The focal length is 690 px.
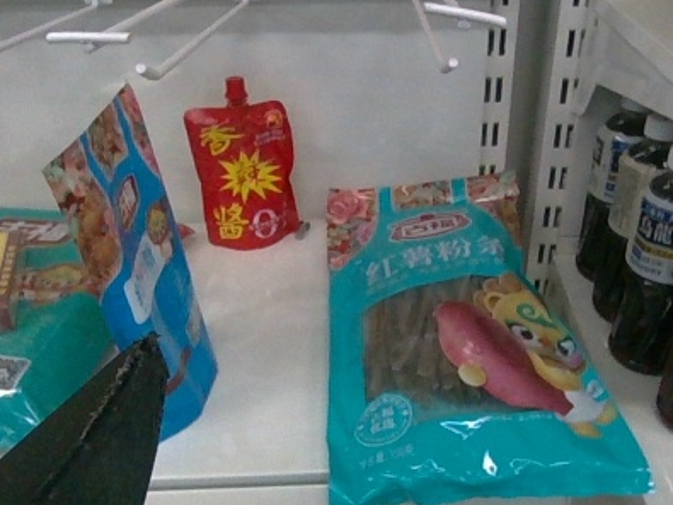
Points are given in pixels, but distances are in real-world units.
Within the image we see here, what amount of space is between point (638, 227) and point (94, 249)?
422 millimetres

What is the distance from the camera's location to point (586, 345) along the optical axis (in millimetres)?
653

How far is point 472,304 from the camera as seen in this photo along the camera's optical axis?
541 millimetres

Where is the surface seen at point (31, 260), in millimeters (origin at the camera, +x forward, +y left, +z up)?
(609, 262, -6)

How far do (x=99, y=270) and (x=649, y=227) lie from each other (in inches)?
16.47

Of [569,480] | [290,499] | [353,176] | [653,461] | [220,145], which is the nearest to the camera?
[569,480]

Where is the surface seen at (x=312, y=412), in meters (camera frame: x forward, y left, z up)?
(0.522, 0.017, -0.119)

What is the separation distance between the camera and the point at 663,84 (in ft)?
1.504

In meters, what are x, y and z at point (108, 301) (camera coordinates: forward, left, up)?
(0.425, 0.137, -0.029)

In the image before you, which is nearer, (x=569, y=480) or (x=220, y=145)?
(x=569, y=480)

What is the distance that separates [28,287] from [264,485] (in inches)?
10.16

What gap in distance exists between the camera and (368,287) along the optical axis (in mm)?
606

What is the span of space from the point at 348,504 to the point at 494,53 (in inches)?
17.82

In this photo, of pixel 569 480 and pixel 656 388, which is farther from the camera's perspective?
pixel 656 388

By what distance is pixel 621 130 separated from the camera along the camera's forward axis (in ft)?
2.108

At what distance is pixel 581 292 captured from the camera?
28.44 inches

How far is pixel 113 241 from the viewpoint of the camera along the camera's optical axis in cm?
42.1

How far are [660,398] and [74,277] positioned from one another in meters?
0.498

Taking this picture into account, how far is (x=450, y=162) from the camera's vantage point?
2.414 ft

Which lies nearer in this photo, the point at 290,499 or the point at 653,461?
the point at 290,499

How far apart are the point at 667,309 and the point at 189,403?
395 mm

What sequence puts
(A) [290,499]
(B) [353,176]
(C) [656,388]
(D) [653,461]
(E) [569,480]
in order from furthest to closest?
(B) [353,176] → (C) [656,388] → (D) [653,461] → (A) [290,499] → (E) [569,480]

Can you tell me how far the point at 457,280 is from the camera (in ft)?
1.870
